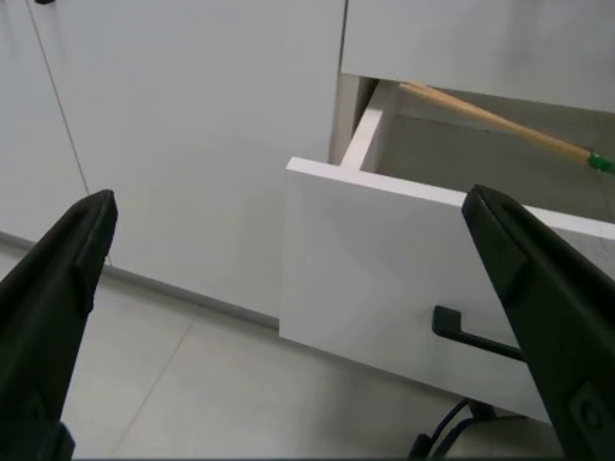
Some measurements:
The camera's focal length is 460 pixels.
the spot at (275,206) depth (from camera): 58 cm
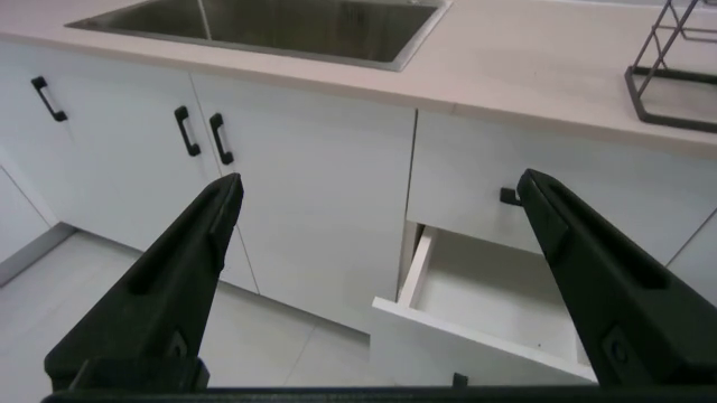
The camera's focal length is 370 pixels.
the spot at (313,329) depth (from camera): 98 cm
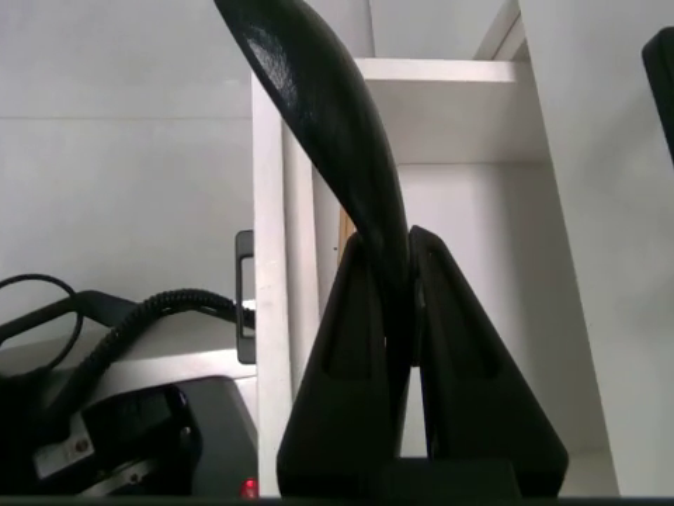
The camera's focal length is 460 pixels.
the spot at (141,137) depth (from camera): 85 cm
